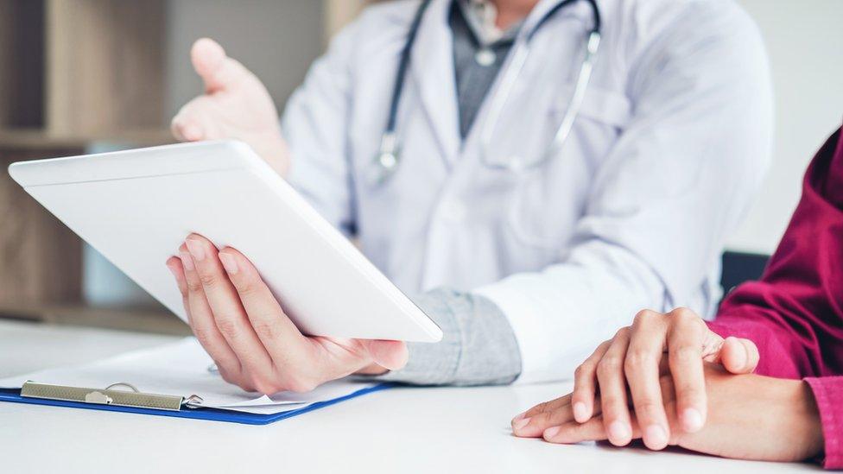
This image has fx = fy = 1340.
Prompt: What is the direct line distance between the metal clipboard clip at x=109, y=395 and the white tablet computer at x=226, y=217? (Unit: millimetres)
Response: 153 millimetres

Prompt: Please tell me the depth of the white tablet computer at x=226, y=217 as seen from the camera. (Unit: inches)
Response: 28.0 inches

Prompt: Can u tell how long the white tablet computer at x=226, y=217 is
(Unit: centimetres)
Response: 24.8 centimetres

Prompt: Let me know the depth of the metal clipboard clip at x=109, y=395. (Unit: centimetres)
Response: 78.8 centimetres

